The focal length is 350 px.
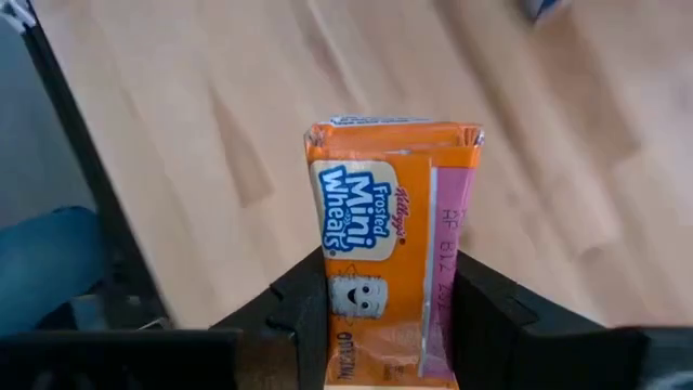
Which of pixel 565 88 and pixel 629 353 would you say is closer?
pixel 629 353

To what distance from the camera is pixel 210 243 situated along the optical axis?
303 millimetres

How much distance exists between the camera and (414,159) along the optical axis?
7.8 centimetres

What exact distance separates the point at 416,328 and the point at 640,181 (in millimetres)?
266

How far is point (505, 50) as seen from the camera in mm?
270

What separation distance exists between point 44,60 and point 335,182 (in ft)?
1.29

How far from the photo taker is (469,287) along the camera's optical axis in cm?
7.6

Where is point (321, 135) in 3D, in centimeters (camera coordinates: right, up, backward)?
(-0.7, 1.4, -8.1)

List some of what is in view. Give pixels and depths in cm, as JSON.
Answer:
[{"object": "orange cereal box", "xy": [392, 238], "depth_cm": 8.0}]

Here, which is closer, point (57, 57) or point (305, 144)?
point (305, 144)

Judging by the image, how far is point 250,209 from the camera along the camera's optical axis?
0.30 m

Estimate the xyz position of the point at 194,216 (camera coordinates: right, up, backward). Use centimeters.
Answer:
(-13.8, -1.8, -30.5)

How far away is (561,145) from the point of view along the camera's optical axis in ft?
0.87

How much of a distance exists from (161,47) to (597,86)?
0.36 m

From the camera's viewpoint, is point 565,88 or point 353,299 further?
point 565,88

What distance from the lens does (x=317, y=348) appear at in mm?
77

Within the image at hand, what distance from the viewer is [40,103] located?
0.33 metres

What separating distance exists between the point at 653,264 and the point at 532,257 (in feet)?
0.28
